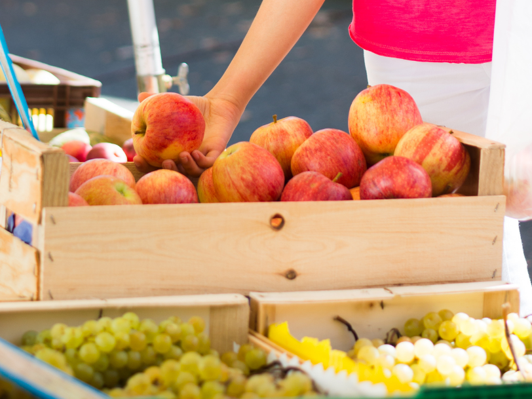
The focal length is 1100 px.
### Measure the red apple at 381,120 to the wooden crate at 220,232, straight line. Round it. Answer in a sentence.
I get 0.3 metres.

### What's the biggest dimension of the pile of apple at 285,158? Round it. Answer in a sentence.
I'd guess 0.5 metres.

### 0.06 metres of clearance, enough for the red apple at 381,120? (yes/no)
no

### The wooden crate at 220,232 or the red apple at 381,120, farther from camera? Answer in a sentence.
The red apple is further.

